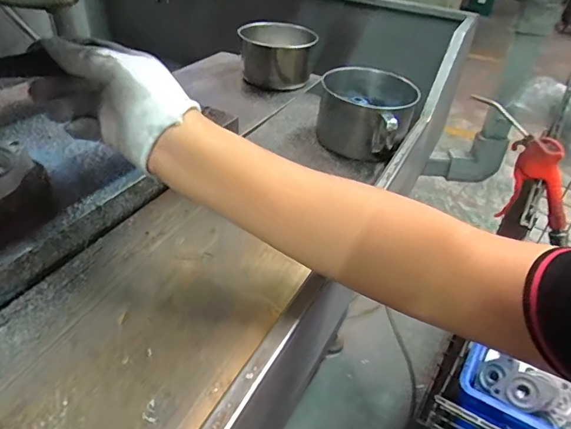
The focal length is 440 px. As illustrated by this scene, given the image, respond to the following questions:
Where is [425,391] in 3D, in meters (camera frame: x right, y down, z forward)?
(0.389, 0.492, 1.230)

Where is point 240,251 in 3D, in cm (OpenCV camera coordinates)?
(-4.3, 3.6, 42.2)

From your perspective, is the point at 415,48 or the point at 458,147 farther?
the point at 458,147

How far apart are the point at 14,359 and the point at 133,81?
0.214 meters

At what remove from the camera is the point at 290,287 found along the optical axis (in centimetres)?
39.8

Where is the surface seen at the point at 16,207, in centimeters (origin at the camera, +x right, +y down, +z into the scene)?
(-24.0, -0.7, 39.4)

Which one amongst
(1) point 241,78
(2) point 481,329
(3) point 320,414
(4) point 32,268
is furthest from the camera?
(3) point 320,414

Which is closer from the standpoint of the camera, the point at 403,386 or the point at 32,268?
the point at 32,268

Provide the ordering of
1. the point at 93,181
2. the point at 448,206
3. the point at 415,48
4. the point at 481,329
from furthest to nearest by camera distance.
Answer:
the point at 448,206
the point at 415,48
the point at 93,181
the point at 481,329

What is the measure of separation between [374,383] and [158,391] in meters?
1.099

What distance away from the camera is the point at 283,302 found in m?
0.388

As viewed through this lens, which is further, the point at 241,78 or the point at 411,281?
the point at 241,78

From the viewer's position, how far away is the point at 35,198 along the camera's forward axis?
41.1cm

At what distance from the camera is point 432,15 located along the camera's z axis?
879mm

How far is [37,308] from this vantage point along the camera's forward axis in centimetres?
35.1

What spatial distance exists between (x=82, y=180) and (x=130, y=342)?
0.621 feet

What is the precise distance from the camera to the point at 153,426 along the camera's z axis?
0.294 m

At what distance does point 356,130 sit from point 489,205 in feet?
6.009

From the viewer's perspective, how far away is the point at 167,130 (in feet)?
0.997

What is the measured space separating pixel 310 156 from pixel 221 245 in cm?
23.3

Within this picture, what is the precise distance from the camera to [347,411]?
1.220m

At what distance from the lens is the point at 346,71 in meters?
0.673

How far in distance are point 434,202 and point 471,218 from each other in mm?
199
